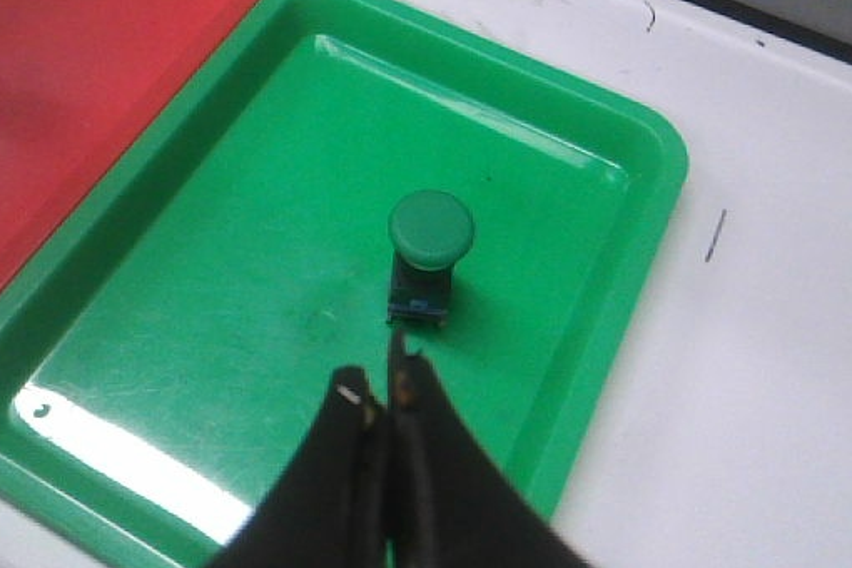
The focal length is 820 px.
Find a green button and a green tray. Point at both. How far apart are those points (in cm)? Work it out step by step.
Green button: pixel (428, 248), depth: about 35.0 cm
Green tray: pixel (259, 256), depth: about 42.5 cm
Offset across the image: about 8.2 cm
Depth offset = 42.5 - 35.0 = 7.5 cm
Distance = sqrt(offset across the image^2 + depth offset^2) = sqrt(8.2^2 + 7.5^2) = 11.1 cm
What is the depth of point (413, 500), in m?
0.079
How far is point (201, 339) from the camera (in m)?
0.399
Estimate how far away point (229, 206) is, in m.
0.440
